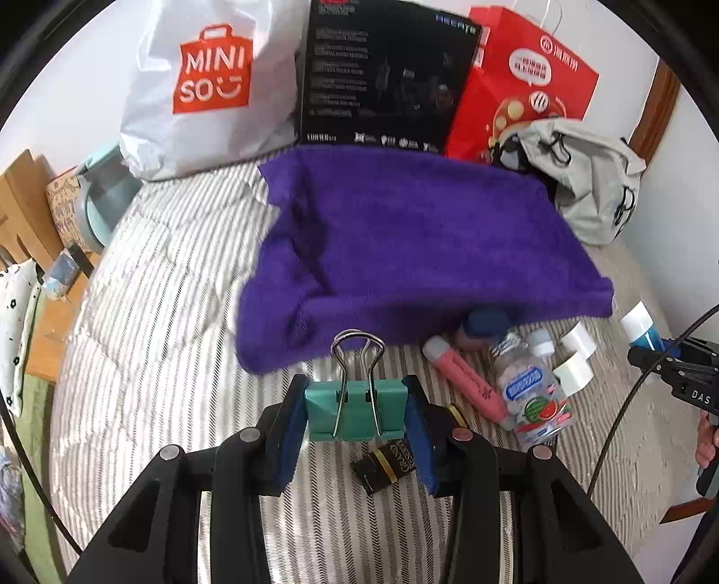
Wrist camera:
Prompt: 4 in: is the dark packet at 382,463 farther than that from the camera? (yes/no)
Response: yes

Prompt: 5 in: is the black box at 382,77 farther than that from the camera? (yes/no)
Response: yes

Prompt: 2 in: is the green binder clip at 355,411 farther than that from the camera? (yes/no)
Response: yes

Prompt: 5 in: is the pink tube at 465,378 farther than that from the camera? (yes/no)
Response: yes

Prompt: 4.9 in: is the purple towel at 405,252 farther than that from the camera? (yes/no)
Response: yes

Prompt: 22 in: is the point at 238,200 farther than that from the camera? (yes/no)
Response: no

